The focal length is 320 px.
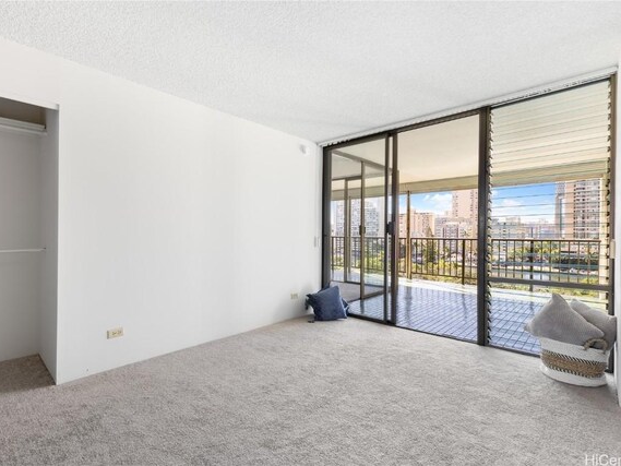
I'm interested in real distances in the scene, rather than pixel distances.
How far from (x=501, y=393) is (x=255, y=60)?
2.85 meters

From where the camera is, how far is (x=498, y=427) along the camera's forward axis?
5.65 feet

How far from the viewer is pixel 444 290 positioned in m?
5.66

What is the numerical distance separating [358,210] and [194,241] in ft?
6.77

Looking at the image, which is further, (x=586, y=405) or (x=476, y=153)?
(x=476, y=153)

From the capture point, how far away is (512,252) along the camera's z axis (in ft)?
9.31

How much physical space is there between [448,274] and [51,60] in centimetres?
664

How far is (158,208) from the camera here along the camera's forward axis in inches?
112

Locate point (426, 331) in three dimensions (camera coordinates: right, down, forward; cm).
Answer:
(126, 106, 341)

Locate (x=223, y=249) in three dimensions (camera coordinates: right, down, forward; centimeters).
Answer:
(-88, 17, 331)

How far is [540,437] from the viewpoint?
1.63 m

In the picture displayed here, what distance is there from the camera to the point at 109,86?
2569 millimetres

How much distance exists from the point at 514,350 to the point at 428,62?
8.33 ft

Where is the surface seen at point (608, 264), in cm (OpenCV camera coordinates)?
(233, 25, 239)

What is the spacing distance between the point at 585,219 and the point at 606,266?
0.40 metres

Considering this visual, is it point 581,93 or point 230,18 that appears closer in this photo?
point 230,18

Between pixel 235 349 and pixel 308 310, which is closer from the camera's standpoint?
pixel 235 349

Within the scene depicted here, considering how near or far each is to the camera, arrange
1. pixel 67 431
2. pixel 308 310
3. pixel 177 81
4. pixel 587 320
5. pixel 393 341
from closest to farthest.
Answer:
1. pixel 67 431
2. pixel 587 320
3. pixel 177 81
4. pixel 393 341
5. pixel 308 310

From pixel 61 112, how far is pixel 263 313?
254 centimetres

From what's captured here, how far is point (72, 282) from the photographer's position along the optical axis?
2401 mm

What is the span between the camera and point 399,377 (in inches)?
92.7

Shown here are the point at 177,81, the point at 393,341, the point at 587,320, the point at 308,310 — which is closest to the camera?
the point at 587,320

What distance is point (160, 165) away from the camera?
2844mm
